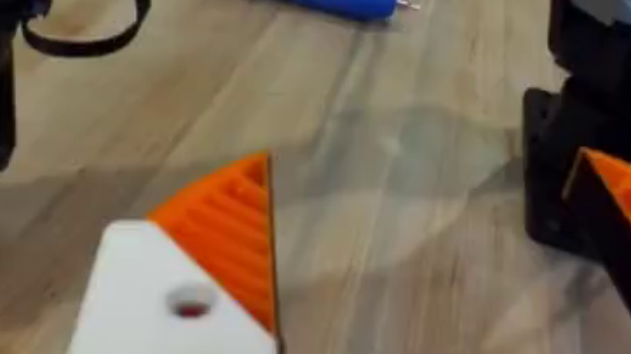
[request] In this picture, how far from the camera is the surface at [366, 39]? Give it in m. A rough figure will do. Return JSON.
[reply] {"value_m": 0.62}
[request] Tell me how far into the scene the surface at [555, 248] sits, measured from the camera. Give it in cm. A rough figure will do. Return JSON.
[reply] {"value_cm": 43}
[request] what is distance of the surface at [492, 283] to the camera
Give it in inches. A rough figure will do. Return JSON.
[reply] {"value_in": 16}
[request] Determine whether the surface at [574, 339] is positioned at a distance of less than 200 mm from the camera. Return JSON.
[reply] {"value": false}
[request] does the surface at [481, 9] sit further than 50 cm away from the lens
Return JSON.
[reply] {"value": true}
